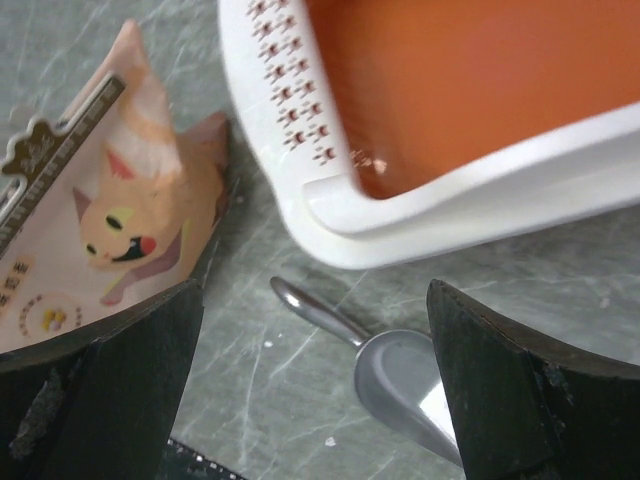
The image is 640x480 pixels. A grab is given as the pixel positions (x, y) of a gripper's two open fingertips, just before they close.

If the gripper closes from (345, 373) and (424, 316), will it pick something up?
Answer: Yes

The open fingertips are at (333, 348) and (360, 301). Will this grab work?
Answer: Yes

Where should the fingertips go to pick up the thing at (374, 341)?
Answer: [[323, 346], [375, 308]]

